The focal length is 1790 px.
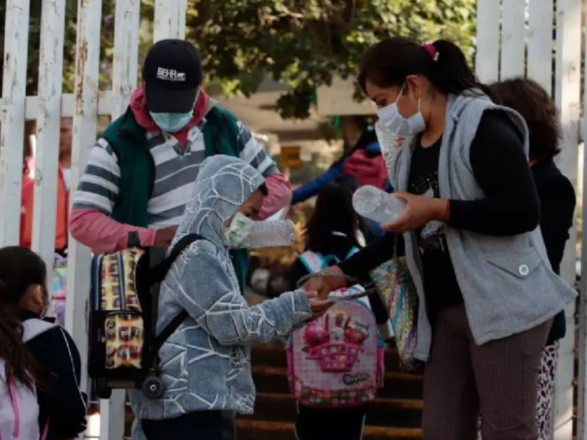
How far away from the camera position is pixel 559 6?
25.5 ft

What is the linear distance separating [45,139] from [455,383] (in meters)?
3.34

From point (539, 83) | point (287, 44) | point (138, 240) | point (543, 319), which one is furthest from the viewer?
point (287, 44)

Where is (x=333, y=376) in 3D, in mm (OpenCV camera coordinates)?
(190, 748, 8539)

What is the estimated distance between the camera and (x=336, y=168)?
10714 mm

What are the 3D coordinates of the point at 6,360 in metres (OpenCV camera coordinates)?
(-0.97, 0.47, 6.02)

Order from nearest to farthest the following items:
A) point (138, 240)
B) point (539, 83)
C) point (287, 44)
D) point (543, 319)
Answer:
point (543, 319)
point (138, 240)
point (539, 83)
point (287, 44)

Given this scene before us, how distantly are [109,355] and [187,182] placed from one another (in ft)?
4.31

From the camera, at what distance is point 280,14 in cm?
1613

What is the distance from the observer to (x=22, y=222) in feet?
30.2

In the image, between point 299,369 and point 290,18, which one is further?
point 290,18

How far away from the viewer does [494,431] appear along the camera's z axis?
5.31 meters

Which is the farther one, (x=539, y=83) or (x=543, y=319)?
(x=539, y=83)

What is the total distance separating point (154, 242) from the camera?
21.5 ft

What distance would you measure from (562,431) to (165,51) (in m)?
2.45

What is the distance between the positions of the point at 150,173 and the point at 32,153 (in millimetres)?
2999

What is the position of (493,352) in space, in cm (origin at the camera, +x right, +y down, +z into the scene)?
(59, 39, 530)

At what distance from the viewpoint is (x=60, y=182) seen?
9.31m

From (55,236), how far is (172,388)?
9.54ft

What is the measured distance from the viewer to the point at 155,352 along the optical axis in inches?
230

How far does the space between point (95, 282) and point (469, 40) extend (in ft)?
33.6

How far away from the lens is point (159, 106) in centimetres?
672
